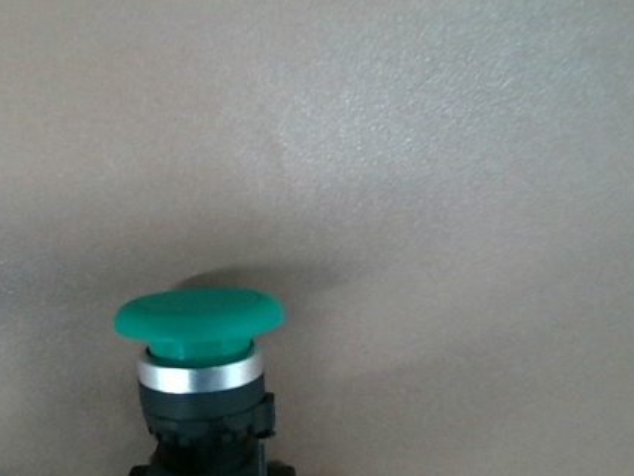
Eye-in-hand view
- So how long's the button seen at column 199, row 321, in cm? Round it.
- around 4 cm
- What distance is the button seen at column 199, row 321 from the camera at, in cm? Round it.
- Roughly 12 cm.
